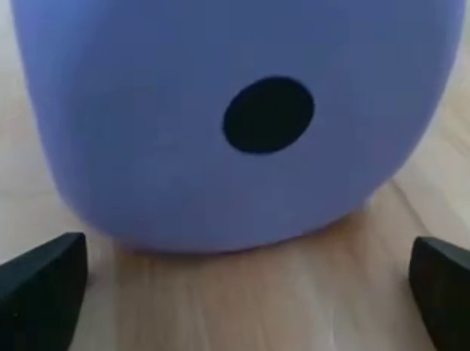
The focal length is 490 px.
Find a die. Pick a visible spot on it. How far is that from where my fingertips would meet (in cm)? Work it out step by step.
Where the fingertips would meet: pixel (254, 253), depth ≈ 10.9 cm
Die: pixel (236, 65), depth ≈ 7.3 cm
Ahead = object depth − fingertip depth = 7.3 − 10.9 = -3.6 cm
Right of the fingertips ≈ -0.6 cm
Down from the fingertips ≈ -3.4 cm
Distance = √(ahead² + right² + down²) = √((-3.6)² + (-0.6)² + (-3.4)²) = 5.0 cm
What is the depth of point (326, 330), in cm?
9.8
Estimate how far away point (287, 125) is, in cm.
8.4
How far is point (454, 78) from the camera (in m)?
0.167
